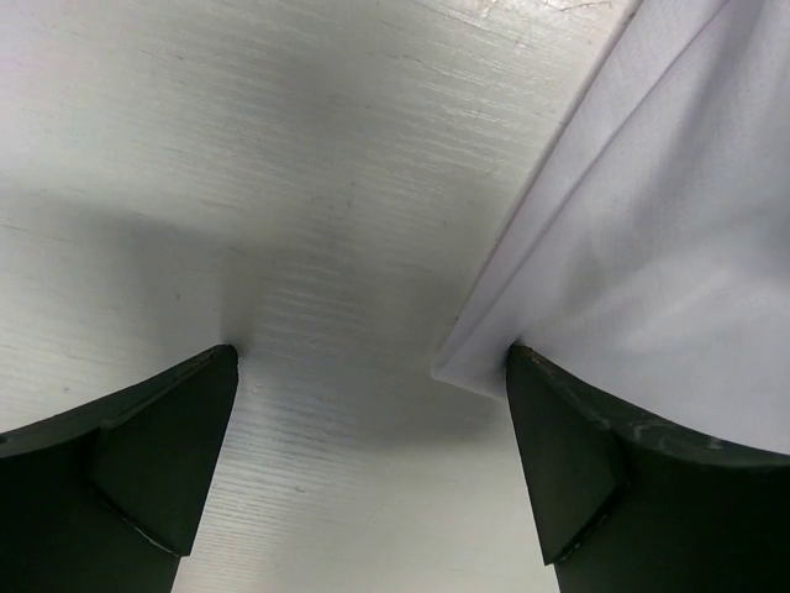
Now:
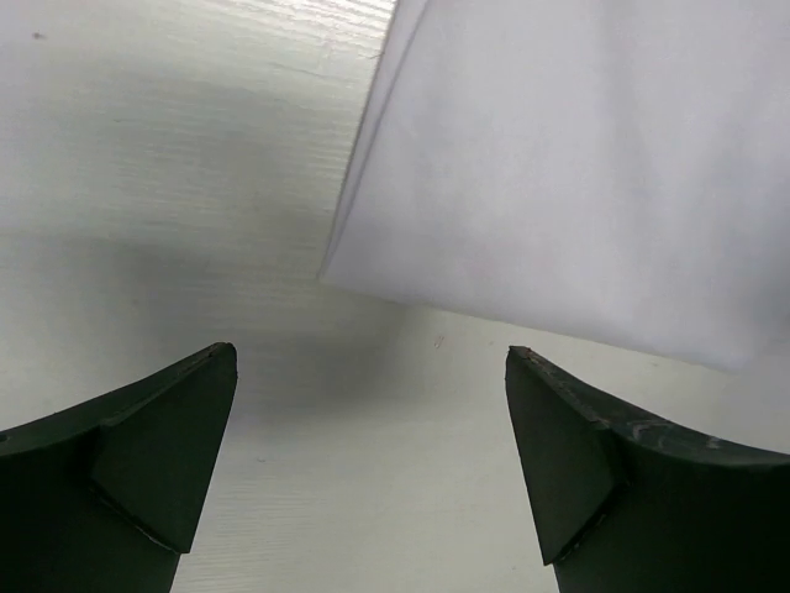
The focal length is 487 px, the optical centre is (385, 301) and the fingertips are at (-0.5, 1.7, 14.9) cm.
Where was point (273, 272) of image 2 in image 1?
[353, 288]
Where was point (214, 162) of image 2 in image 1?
[298, 132]
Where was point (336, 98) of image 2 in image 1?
[493, 65]
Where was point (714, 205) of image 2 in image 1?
out of view
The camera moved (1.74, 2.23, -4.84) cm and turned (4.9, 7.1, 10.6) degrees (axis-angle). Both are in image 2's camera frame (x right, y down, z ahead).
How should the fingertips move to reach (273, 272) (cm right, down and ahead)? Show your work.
Match in image 1: (353, 288)
Lens distortion: small
With the camera's turn undone = (353, 288) rotated by (-4.9, -7.1, -10.6) degrees = (294, 342)
Shift in y = 342 − 272 = 70 px
Pixels from centre = 342 − 301 = 41 px
Depth = (focal length × move down − pixels from centre × move ahead) / shift = (487 × 2.23 − 41 × (-4.84)) / 70 = (1086.01 − (-198.44)) / 70 = 1284.45 / 70 = 18.3 cm
Right of the camera = (x − centre x) × depth / focal length = (273 − 385) × 18.3 / 487 = -4.2 cm
Down from the camera = (y − centre y) × depth / focal length = (272 − 301) × 18.3 / 487 = -1.1 cm
Offset = (right, down, depth) − fingertips = (-4.2, -1.1, 18.3) − (-0.5, 1.7, 14.9) = (-3.7, -2.8, 3.4) cm
Would closing now pinch that exact spot? no
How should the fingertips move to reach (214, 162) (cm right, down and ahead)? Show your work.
Match in image 1: (298, 132)
Lens distortion: small
With the camera's turn undone = (298, 132) rotated by (-4.9, -7.1, -10.6) degrees = (211, 197)
Shift in y = 197 − 162 = 35 px
Pixels from centre = 197 − 301 = -104 px
Depth = (focal length × move down − pixels from centre × move ahead) / shift = (487 × 2.23 − (-104) × (-4.84)) / 35 = (1086.01 − 503.36) / 35 = 582.65 / 35 = 16.6 cm
Right of the camera = (x − centre x) × depth / focal length = (214 − 385) × 16.6 / 487 = -5.8 cm
Down from the camera = (y − centre y) × depth / focal length = (162 − 301) × 16.6 / 487 = -4.7 cm
Offset = (right, down, depth) − fingertips = (-5.8, -4.7, 16.6) − (-0.5, 1.7, 14.9) = (-5.3, -6.4, 1.7) cm
Would closing now pinch that exact spot? no
